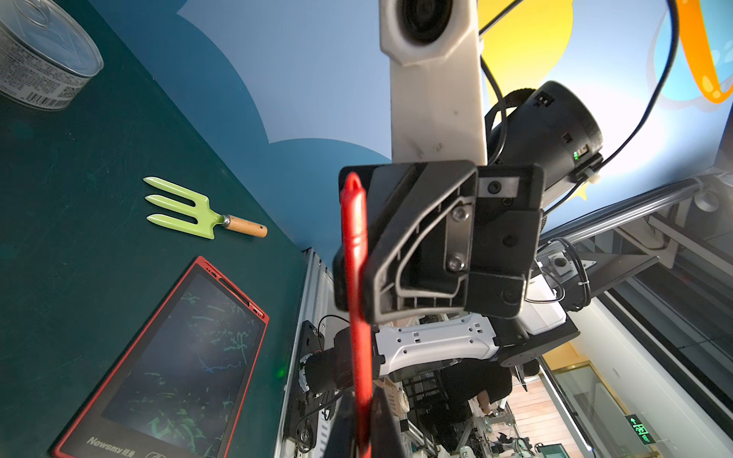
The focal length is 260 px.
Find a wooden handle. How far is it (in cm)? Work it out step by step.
Location: (238, 224)
Edges: (224, 221), (267, 232)
Size in pixels = √((267 − 224)² + (232 − 221)²) = 44 px
Actual size ≈ 7.7 cm
Distance = focal length × actual size ÷ size in pixels = 260 × 7.7 ÷ 44 = 45.5 cm
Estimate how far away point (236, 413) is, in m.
0.32
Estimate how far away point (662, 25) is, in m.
0.43
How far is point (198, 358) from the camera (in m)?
0.30
